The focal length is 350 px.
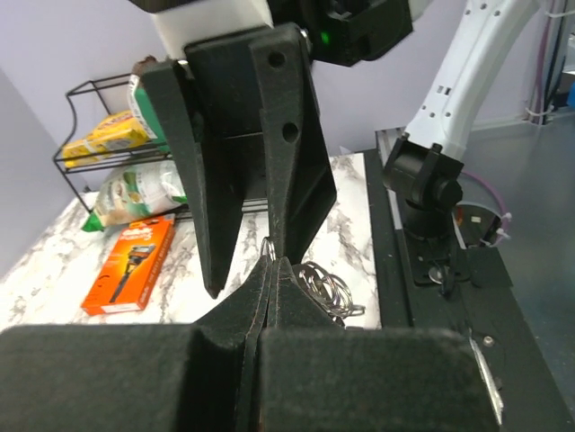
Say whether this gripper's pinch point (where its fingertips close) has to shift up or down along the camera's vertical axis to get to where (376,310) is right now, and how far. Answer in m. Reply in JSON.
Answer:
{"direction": "down", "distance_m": 0.095}

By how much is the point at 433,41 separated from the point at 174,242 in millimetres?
599

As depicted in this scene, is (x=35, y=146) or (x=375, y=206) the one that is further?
(x=35, y=146)

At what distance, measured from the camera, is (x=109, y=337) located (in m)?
0.033

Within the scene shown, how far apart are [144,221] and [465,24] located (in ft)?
1.964

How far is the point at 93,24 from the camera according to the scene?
0.664 metres

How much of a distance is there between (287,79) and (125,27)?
663 millimetres

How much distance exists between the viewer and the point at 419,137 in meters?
0.422

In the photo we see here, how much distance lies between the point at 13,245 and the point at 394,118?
2.745ft

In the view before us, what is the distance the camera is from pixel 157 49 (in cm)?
68.2

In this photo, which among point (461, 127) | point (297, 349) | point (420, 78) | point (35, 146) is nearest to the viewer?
point (297, 349)

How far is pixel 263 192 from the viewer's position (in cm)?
23.3

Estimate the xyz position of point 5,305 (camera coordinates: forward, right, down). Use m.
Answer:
(0.621, -0.507, 0.152)

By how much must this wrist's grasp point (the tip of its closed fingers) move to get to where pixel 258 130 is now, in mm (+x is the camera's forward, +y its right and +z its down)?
(50, -12, -69)

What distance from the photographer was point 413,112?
28.63 inches

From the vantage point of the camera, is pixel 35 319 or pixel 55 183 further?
pixel 55 183

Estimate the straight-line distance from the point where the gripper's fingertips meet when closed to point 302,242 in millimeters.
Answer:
48

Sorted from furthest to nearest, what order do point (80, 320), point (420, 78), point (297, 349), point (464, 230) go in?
1. point (420, 78)
2. point (80, 320)
3. point (464, 230)
4. point (297, 349)

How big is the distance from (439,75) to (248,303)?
1.345 ft

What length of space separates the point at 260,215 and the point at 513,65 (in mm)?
529

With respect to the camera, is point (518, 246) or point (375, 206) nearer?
point (518, 246)

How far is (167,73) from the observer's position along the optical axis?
16.9 centimetres

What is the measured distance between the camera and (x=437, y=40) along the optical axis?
636 millimetres

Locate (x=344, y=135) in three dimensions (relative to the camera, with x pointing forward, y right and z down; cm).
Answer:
(77.1, 12.0, -18.6)

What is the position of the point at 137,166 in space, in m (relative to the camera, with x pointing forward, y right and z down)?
(0.649, -0.283, -0.099)

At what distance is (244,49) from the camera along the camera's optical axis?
165mm

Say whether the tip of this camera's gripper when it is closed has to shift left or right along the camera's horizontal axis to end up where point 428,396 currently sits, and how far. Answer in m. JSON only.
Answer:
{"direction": "right", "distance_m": 0.018}
